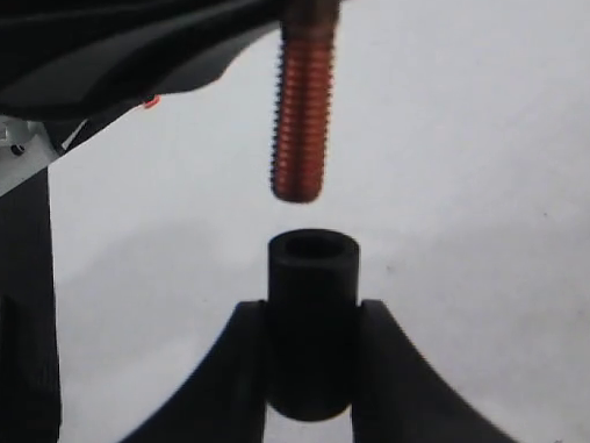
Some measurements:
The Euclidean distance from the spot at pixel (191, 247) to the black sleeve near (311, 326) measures 11.5 inches.
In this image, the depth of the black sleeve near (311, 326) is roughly 4.1 inches.
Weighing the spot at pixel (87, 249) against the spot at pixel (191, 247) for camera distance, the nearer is the spot at pixel (191, 247).
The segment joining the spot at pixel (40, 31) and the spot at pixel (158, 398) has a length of 10.4 inches.
